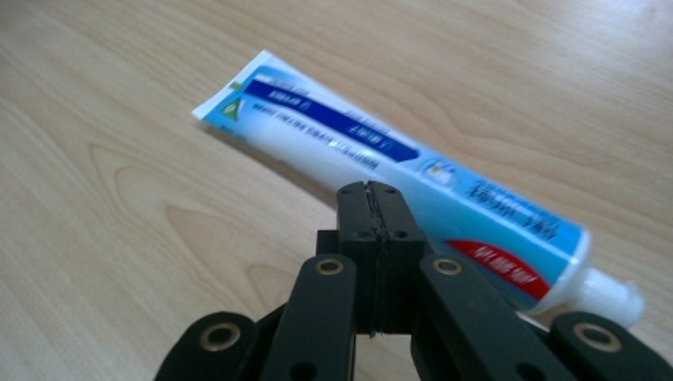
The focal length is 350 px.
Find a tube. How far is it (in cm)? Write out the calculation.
Pixel: (342, 150)
Edges: (224, 87), (639, 318)
Size in pixels = √((639 − 224)² + (318 − 87)²) = 475 px
Physical size ≈ 21.8 cm
Distance from the camera = focal length × physical size / size in pixels = 350 × 21.8 / 475 = 16.1 cm
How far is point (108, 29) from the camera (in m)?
0.247
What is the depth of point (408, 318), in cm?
7.8
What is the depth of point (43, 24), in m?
0.257
